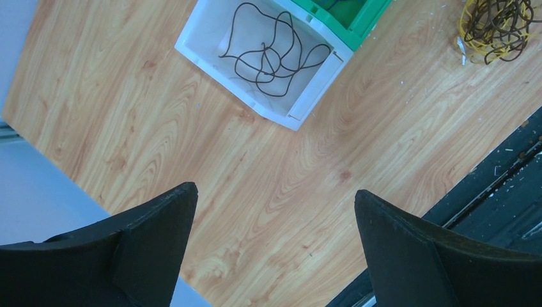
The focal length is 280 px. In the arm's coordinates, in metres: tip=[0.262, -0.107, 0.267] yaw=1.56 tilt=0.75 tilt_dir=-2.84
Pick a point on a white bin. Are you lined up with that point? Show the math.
White bin: pixel (300, 103)
Where the gripper would land, going straight down: (326, 141)
Offset right in the picture ≈ -0.031 m
Offset up in the picture ≈ 0.052 m
Picture right, in the arm's axes = (cos(yaw), sin(yaw)) = (cos(1.56), sin(1.56)) = (0.011, 1.000)
Picture up, in the arm's axes = (-sin(yaw), cos(yaw)) = (-1.000, 0.011)
Move = offset right * picture right + offset up * picture up = -0.031 * (0.011, 1.000) + 0.052 * (-1.000, 0.011) = (-0.052, -0.030) m
Goal = tip + move = (0.262, -0.107) + (-0.052, -0.030) = (0.210, -0.137) m
Distance to move = sqrt((-0.052)^2 + (-0.030)^2) = 0.060 m
Lined up (within 0.02 m)? 0.060 >= 0.02, so no
